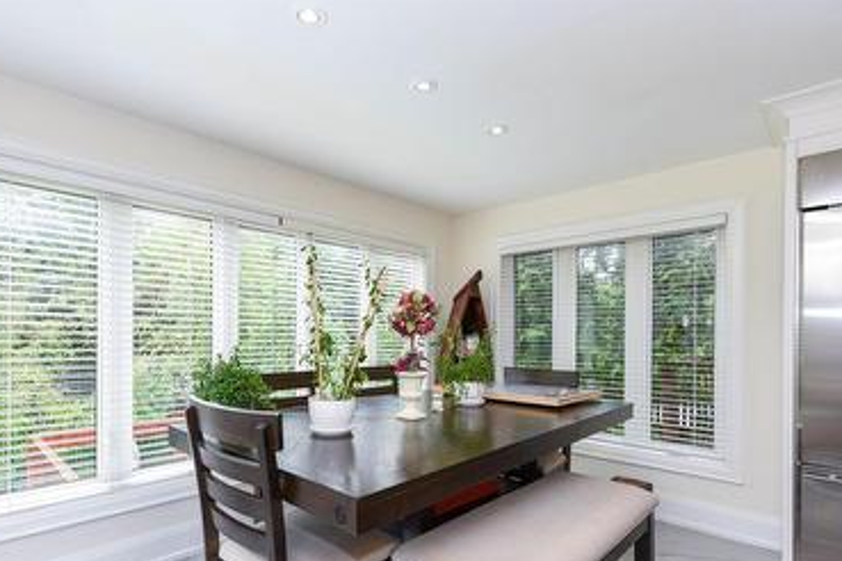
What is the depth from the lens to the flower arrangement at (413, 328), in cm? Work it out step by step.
Edge pixels: (421, 290), (398, 373)
Physical size across the view ≈ 34.0 cm
Size in the image = sqrt((421 - 398)^2 + (373 - 290)^2) = 86 px
Focal length ≈ 480 px
Depth = focal length * physical size / size in the image = 480 * 34.0 / 86 = 189.8 cm
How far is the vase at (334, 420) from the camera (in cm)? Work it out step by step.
Edge pixels: (308, 410), (355, 410)
Physical size across the view ≈ 15.7 cm
Size in the image = 355 - 308 = 47 px
Depth = focal length * physical size / size in the image = 480 * 15.7 / 47 = 160.3 cm
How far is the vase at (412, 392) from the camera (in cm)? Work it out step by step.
Edge pixels: (412, 370), (411, 420)
Physical size across the view ≈ 20.4 cm
Size in the image = sqrt((412 - 411)^2 + (420 - 370)^2) = 50 px
Depth = focal length * physical size / size in the image = 480 * 20.4 / 50 = 195.8 cm
